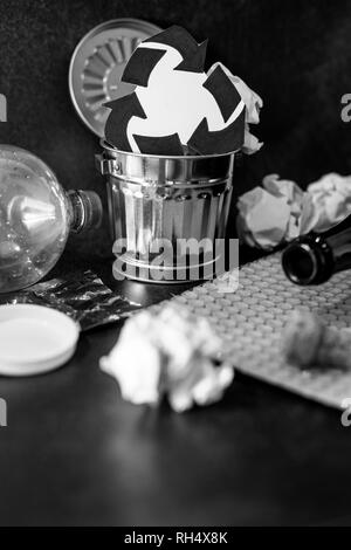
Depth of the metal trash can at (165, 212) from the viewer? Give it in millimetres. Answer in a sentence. From the lens, the metal trash can at (165, 212) is about 761 millimetres away.
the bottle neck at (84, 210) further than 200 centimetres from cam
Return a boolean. False
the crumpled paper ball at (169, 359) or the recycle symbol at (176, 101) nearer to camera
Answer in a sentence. Between the recycle symbol at (176, 101) and the crumpled paper ball at (169, 359), the nearer to the camera turns out to be the crumpled paper ball.
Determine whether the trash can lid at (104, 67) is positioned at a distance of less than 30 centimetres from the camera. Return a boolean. False
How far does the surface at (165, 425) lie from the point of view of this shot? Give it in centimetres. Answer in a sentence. From where the picture was taken, the surface at (165, 425) is about 61.8 centimetres away.
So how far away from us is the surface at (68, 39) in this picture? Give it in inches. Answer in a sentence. The z-distance from the camera to the surface at (68, 39) is 31.4 inches.
